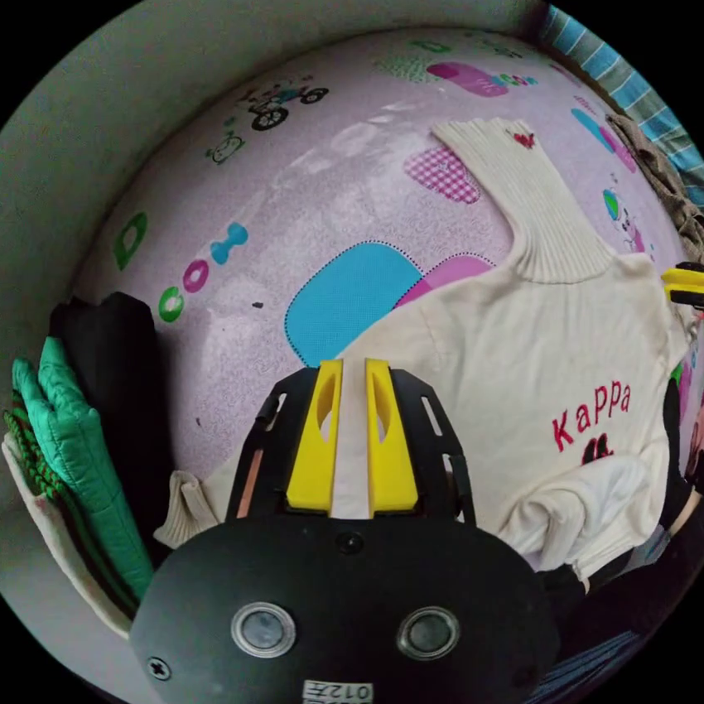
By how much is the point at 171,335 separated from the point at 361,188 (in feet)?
0.764

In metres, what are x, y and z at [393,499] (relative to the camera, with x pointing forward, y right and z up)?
(0.060, 0.013, -0.043)

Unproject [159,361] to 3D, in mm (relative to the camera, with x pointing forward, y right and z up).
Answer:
(196, -205, -7)

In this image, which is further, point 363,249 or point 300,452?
point 363,249

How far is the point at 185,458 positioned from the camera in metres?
0.196

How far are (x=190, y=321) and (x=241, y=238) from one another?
9.4cm

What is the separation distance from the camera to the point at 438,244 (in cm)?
17.1

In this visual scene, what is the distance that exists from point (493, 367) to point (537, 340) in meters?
0.050

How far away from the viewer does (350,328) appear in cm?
17.8

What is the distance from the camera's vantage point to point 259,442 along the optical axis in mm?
74

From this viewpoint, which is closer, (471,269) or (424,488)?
(424,488)

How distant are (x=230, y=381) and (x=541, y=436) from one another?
283mm

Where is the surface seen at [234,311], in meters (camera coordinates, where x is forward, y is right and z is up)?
(0.189, -0.103, 0.037)

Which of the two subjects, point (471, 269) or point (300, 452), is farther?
point (471, 269)

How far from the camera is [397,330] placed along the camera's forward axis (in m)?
0.167

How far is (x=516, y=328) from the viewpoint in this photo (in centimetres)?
16.0

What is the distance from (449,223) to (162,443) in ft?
1.143

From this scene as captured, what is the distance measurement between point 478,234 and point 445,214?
33mm

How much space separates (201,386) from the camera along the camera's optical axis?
19.2cm

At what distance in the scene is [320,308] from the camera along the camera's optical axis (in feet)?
0.592

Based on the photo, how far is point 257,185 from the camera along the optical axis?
187 millimetres
